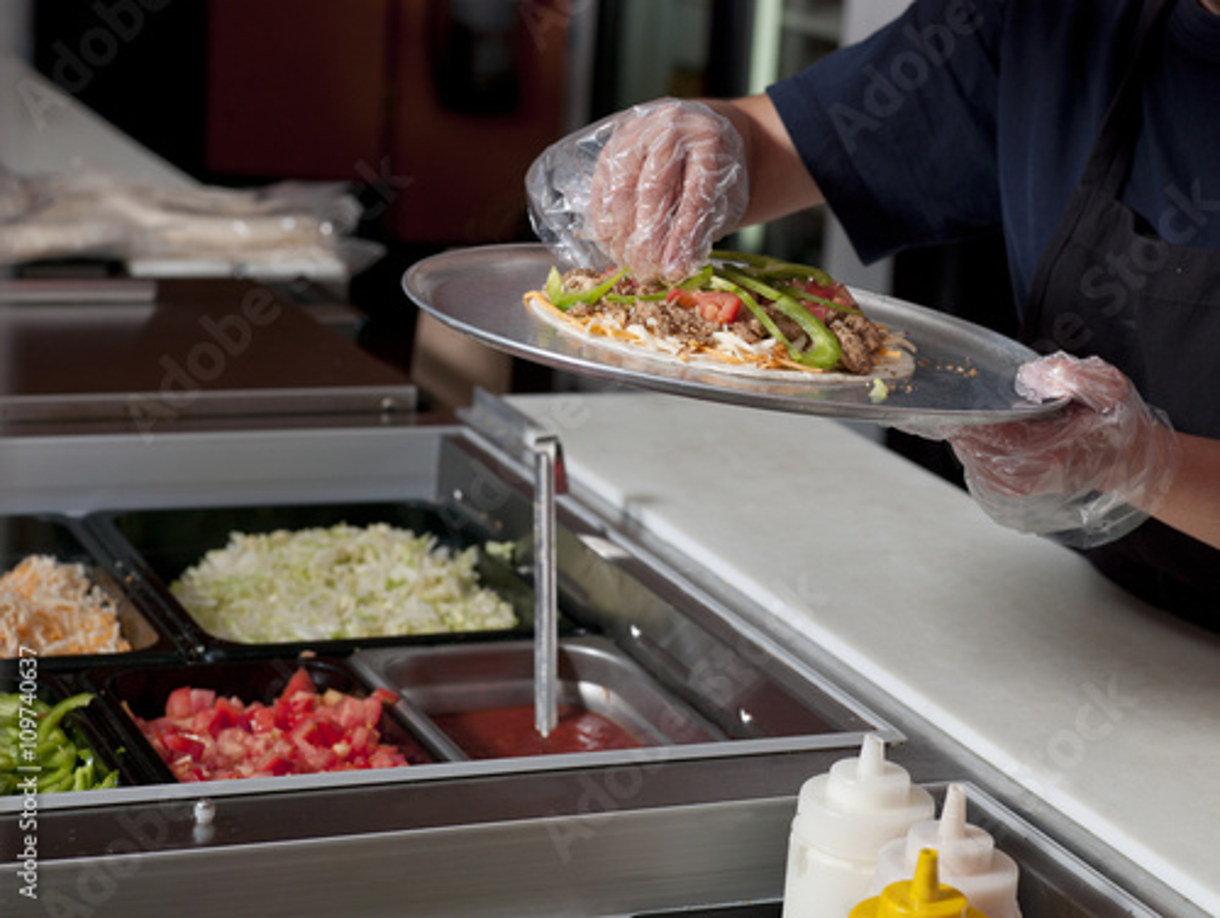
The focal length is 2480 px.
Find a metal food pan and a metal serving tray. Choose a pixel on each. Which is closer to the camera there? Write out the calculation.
Metal food pan: at (213, 528), depth ≈ 173.5 cm
Metal serving tray: at (930, 396), depth ≈ 134.3 cm
Depths: 134.3 < 173.5
Answer: metal serving tray
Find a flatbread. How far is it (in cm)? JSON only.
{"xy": [725, 350], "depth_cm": 137.8}
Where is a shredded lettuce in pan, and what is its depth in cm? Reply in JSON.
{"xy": [337, 587], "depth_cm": 167.0}
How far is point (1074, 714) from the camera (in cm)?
137.0
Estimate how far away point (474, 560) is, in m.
1.717
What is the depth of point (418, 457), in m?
1.828
